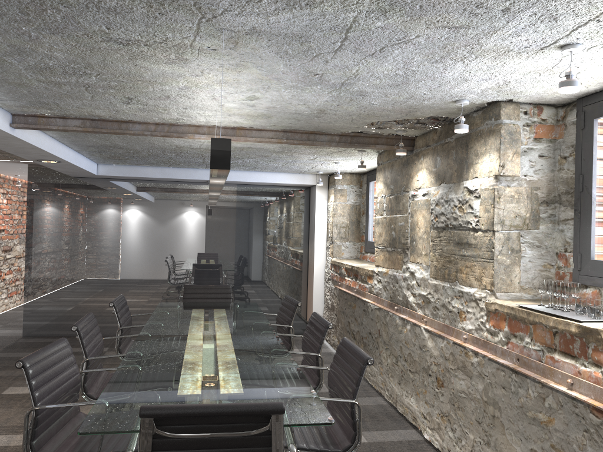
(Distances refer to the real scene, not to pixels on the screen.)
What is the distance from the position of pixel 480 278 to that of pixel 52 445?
2.31 metres

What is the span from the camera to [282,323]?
174 inches

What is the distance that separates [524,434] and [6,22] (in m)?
2.84

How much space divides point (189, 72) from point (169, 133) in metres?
1.28

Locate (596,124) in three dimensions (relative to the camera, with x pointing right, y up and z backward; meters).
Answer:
(1.48, 0.51, -2.62)

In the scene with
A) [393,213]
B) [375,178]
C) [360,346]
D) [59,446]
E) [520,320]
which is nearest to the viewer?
[59,446]

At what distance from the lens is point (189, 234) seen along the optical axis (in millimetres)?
6859

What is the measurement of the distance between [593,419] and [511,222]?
1.10 m

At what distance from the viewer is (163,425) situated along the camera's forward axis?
174 cm

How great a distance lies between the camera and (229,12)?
1.77 metres

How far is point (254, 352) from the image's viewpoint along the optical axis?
9.86 feet

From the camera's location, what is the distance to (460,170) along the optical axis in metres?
3.23

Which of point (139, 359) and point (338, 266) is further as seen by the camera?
point (338, 266)

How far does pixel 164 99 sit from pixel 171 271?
4.14 meters

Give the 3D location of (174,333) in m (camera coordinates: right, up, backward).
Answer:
(-0.85, -0.71, -3.47)

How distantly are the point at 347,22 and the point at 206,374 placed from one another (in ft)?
5.61

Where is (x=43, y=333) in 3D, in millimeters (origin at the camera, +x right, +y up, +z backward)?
(-3232, -1345, -6536)

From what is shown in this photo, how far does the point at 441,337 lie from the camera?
11.3 feet

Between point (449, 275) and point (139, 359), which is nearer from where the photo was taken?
point (139, 359)

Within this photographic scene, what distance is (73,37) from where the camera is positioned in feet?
6.71

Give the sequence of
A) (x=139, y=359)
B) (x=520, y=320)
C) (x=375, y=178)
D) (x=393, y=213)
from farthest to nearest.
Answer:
(x=375, y=178), (x=393, y=213), (x=139, y=359), (x=520, y=320)

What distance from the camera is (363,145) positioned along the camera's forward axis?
12.9 feet

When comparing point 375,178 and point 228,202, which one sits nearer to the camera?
point 375,178
